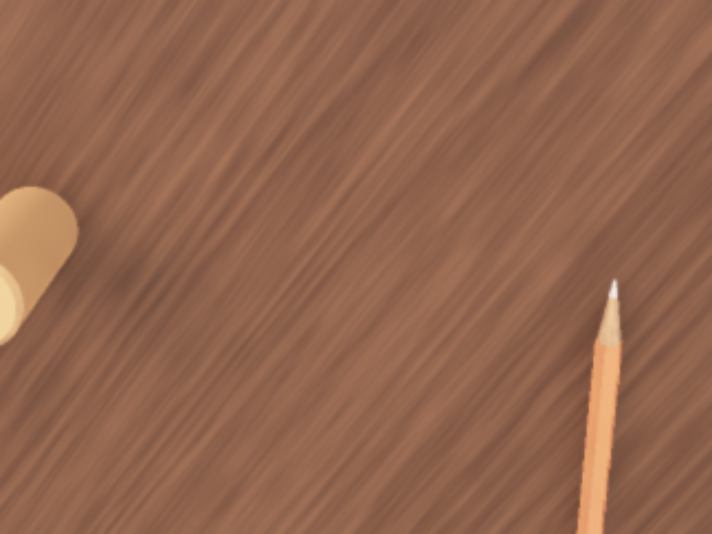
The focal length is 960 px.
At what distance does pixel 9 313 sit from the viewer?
203mm

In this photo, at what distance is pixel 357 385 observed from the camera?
0.896ft

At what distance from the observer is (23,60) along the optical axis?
23.6 centimetres

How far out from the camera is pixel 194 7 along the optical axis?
0.768 ft

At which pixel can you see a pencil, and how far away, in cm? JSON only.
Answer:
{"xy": [598, 440], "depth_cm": 27.5}

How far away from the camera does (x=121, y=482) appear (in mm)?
281

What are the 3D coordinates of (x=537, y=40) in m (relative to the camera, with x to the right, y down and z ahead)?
(0.046, -0.057, 0.241)

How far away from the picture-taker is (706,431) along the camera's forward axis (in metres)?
0.28

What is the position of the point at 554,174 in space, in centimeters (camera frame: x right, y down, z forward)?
(5.2, -2.4, 25.4)

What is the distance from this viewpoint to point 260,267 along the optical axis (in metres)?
0.26

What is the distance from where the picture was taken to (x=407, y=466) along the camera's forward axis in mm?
283
